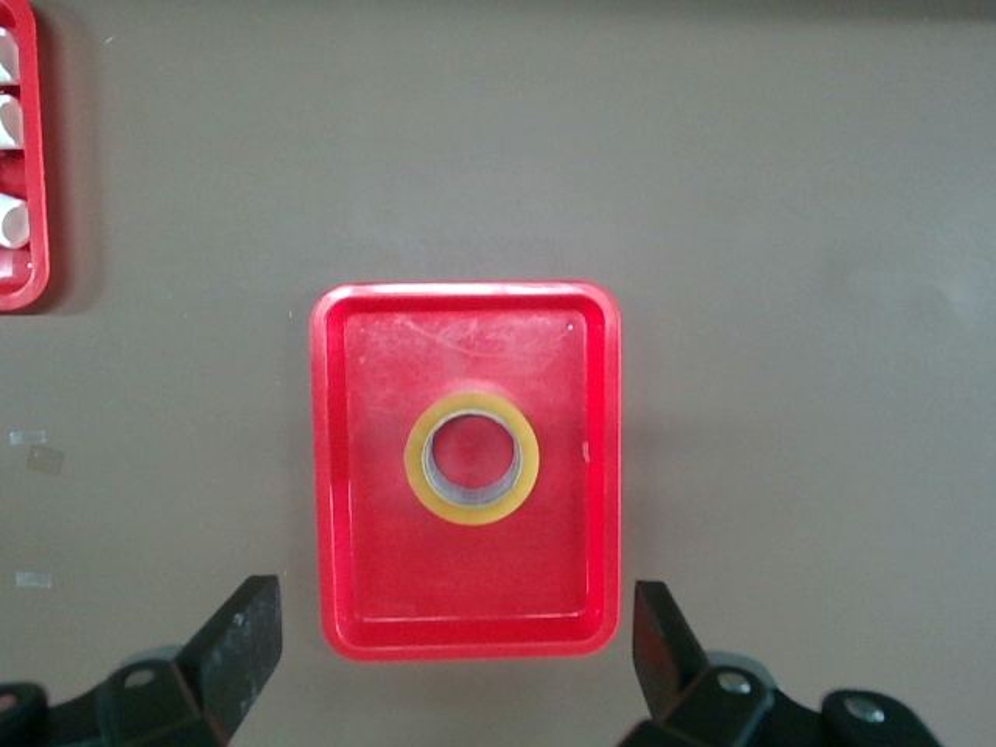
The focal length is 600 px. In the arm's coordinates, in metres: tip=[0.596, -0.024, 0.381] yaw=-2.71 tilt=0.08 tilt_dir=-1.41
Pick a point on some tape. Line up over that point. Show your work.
Tape: pixel (472, 458)
Going straight down, the gripper lands at: (477, 425)
Offset right in the picture ≈ -0.005 m
Offset up in the picture ≈ -0.030 m
Picture right, in the arm's axes = (cos(yaw), sin(yaw)) = (cos(-2.71), sin(-2.71)) = (-0.908, -0.418)
Picture up, in the arm's axes = (-sin(yaw), cos(yaw)) = (0.418, -0.908)
Move = offset right · picture right + offset up · picture up = -0.005 · (-0.908, -0.418) + (-0.030) · (0.418, -0.908) = (-0.008, 0.029) m
New position = tip + move = (0.596, -0.024) + (-0.008, 0.029) = (0.588, 0.005) m
Length of the move = √((-0.008)² + 0.029²) = 0.030 m
Already lined up (within 0.02 m)? 0.030 ≥ 0.02, so no
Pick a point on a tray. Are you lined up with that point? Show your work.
Tray: pixel (467, 629)
Going straight down, the gripper lands at: (477, 425)
Offset right in the picture ≈ -0.012 m
Offset up in the picture ≈ -0.186 m
Picture right, in the arm's axes = (cos(yaw), sin(yaw)) = (cos(-2.71), sin(-2.71)) = (-0.908, -0.418)
Picture up, in the arm's axes = (-sin(yaw), cos(yaw)) = (0.418, -0.908)
Move = offset right · picture right + offset up · picture up = -0.012 · (-0.908, -0.418) + (-0.186) · (0.418, -0.908) = (-0.067, 0.174) m
New position = tip + move = (0.596, -0.024) + (-0.067, 0.174) = (0.529, 0.150) m
Length of the move = √((-0.067)² + 0.174²) = 0.186 m
Lined up (within 0.02 m)? 0.186 ≥ 0.02, so no
